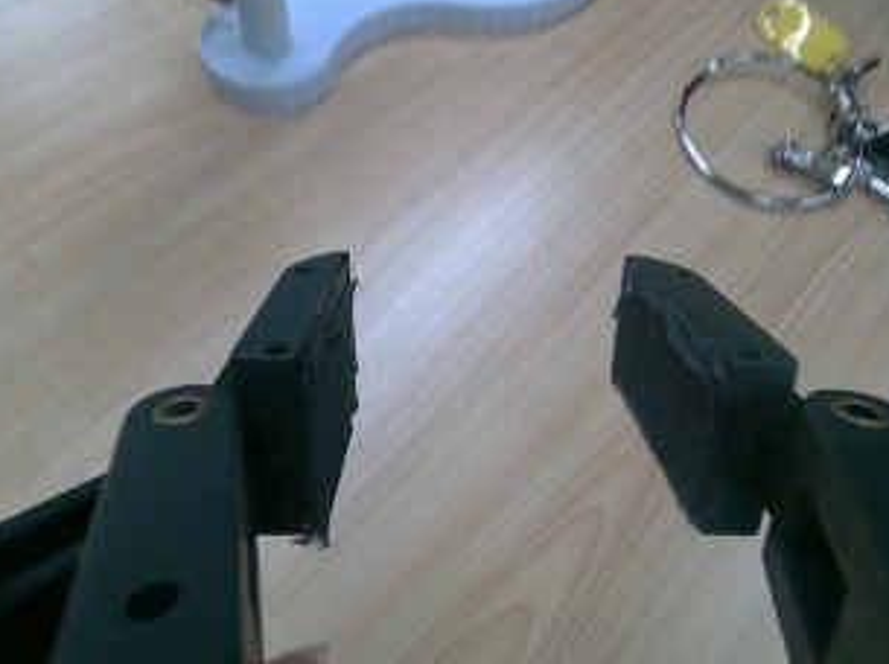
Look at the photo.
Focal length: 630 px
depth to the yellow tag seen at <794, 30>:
31.8 cm
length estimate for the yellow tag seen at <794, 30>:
4.4 cm
